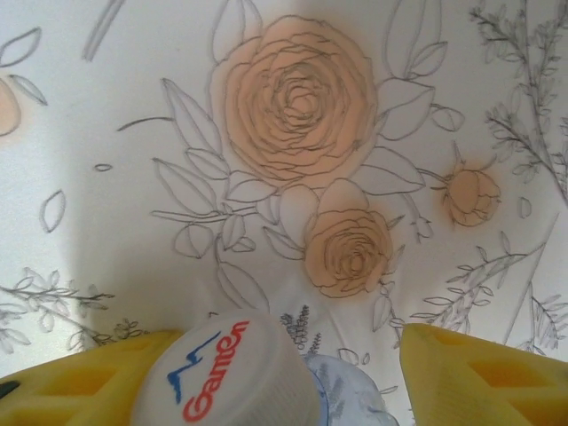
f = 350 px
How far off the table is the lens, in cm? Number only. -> 8.4
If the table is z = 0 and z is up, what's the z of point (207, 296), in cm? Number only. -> 0.0
